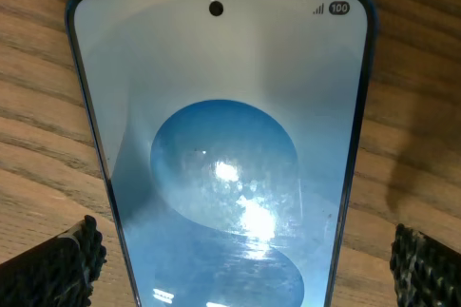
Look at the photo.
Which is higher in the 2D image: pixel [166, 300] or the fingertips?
The fingertips.
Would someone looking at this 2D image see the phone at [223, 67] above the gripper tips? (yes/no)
Yes.
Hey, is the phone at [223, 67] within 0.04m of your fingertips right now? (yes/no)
No.
